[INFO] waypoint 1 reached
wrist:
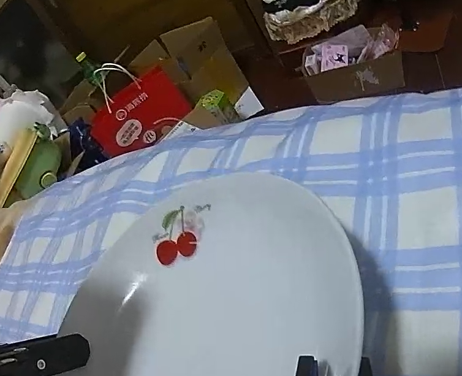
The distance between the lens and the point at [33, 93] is 97.2 cm.
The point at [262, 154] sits 23.0 cm from the camera.
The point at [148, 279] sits 21.7 cm from the camera.
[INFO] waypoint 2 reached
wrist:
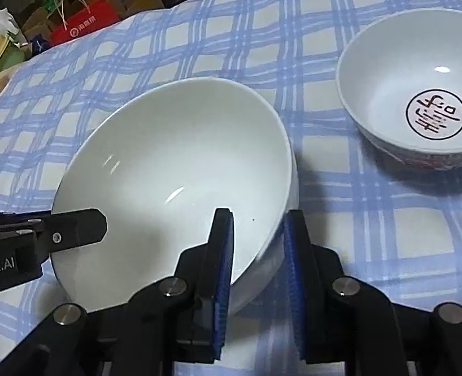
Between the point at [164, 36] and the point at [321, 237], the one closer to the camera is the point at [321, 237].
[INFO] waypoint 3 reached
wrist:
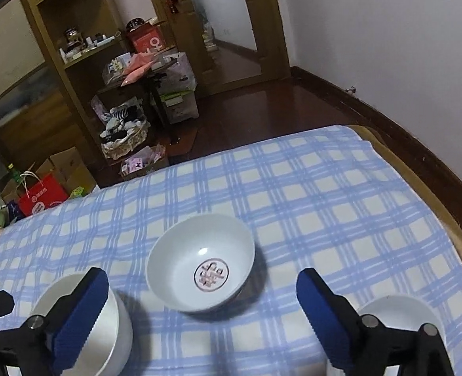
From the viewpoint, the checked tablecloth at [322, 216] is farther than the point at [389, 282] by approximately 8.2 cm.
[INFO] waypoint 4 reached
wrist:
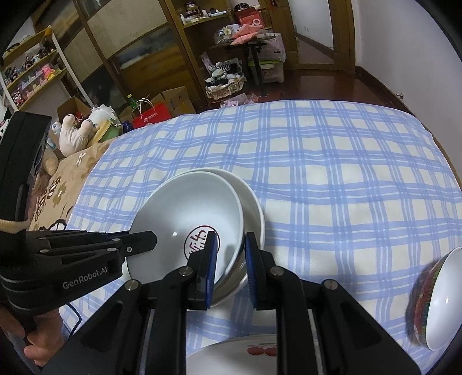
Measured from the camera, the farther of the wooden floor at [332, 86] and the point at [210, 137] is the wooden floor at [332, 86].
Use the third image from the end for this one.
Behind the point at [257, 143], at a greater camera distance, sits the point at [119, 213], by 2.7 cm.
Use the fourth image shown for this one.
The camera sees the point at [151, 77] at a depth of 113.5 cm.
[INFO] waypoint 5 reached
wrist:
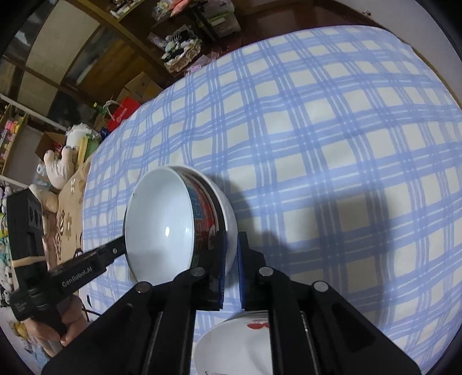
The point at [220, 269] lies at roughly 8.1 cm from the camera.
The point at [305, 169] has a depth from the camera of 15.7 cm.
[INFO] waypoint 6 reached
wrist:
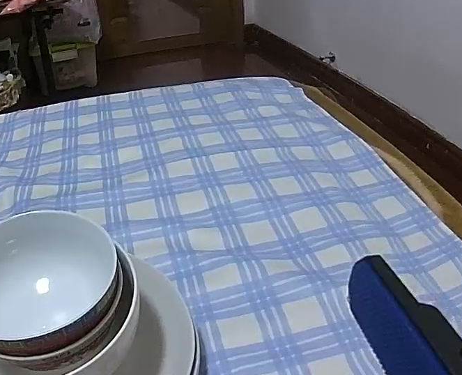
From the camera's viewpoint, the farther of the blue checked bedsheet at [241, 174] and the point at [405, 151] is the point at [405, 151].
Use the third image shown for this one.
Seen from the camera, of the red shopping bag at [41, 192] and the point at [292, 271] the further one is the red shopping bag at [41, 192].
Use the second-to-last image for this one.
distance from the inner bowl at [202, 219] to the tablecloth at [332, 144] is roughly 13.8 cm
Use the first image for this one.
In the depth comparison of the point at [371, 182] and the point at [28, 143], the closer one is the point at [371, 182].
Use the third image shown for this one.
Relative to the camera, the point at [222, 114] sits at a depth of 161.0 cm.
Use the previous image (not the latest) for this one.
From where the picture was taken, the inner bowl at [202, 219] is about 11.2 cm away.
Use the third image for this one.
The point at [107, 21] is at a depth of 104.4 cm.
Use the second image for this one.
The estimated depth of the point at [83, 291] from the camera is 15.3 cm.
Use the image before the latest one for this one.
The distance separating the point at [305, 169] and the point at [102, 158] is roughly 49.0 cm.
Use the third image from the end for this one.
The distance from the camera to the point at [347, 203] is 17.2 cm.
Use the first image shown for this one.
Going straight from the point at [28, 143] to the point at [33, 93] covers 25.9 cm.
